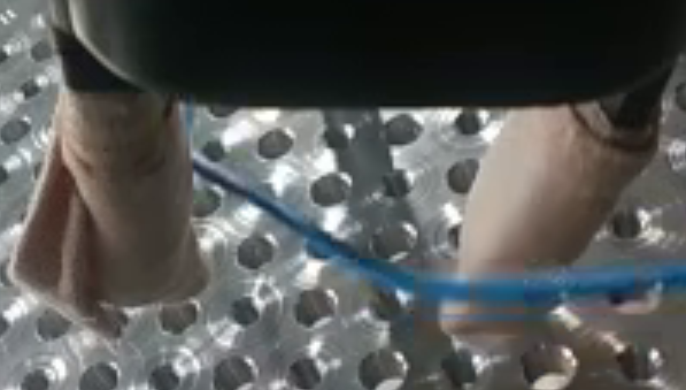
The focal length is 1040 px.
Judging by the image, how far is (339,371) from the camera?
187 mm

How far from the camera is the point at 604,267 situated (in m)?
0.185

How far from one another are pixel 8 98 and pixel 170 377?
10.4 cm

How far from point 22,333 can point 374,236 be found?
76mm

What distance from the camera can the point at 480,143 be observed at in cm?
21.0

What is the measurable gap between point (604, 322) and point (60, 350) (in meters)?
0.105

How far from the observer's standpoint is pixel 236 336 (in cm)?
19.8

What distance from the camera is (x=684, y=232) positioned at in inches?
7.30

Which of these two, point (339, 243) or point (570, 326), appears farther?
point (339, 243)

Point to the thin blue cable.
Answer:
(649, 274)

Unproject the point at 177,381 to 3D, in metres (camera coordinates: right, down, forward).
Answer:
(-0.031, 0.035, 0.196)

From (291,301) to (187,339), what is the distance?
0.85 inches

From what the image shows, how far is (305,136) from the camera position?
0.226 meters

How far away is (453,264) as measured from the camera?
0.195 meters

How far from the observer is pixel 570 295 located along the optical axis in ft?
0.603

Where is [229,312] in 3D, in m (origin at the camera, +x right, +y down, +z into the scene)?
(-0.022, 0.023, 0.202)
